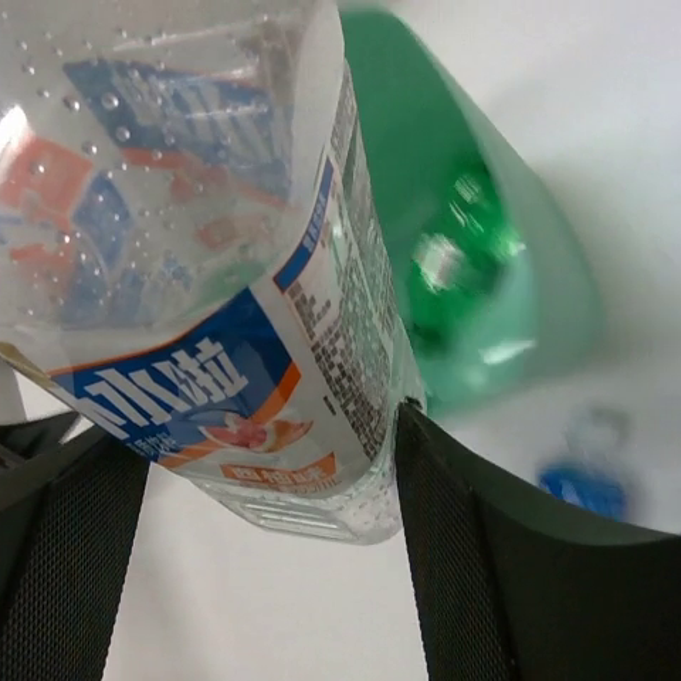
Do we move right or left to line up with the green bottle at (436, 280)? Answer in JSON. Answer: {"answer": "right"}
In the direction the gripper is pointing, how far off is the green bottle at (436, 280), in millimetres? Answer in JSON. Answer: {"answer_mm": 227}
